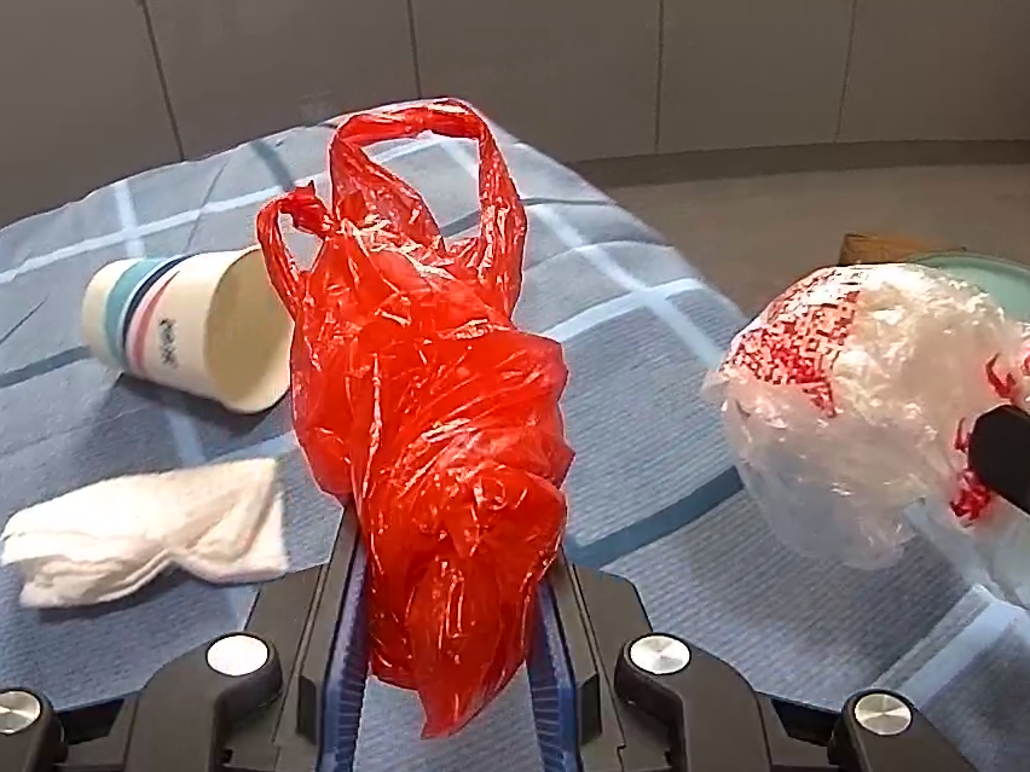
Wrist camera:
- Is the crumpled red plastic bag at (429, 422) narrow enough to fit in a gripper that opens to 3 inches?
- yes
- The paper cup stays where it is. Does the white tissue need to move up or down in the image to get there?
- up
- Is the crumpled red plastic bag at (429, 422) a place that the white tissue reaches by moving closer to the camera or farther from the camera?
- closer
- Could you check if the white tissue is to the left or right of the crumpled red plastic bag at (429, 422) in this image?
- left
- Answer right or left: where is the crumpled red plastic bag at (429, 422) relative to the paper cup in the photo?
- right
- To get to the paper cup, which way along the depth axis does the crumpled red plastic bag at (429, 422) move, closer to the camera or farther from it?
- farther
